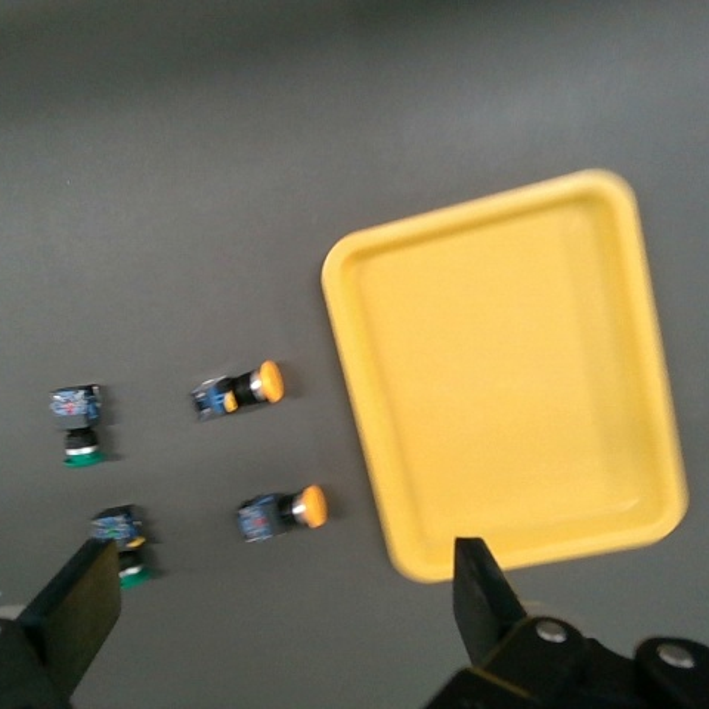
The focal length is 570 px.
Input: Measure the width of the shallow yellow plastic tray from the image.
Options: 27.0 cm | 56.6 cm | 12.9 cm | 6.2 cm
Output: 27.0 cm
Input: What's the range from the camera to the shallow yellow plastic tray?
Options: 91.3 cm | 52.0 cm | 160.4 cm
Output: 52.0 cm
